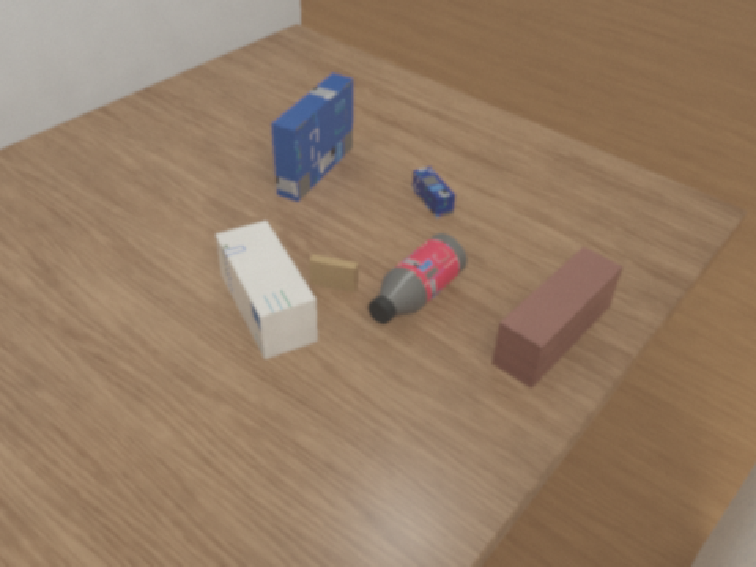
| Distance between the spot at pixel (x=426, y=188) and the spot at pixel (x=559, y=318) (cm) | 30.2 cm |
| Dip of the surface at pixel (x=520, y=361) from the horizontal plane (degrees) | 90° |
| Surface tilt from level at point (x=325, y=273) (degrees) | 90° |
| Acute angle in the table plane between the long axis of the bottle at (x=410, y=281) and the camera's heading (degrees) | 37° |
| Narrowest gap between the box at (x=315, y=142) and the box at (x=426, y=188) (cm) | 11.9 cm |
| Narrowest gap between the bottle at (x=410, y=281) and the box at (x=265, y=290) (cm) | 6.0 cm |
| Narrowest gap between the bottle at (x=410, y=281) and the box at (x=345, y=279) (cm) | 3.2 cm |
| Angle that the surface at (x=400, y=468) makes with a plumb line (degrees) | 90° |
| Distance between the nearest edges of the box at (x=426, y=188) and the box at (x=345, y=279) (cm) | 16.7 cm |
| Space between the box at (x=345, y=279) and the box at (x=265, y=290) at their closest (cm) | 2.9 cm |
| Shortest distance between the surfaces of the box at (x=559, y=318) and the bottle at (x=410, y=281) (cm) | 9.7 cm |
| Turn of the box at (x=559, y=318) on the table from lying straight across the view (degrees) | 48° |
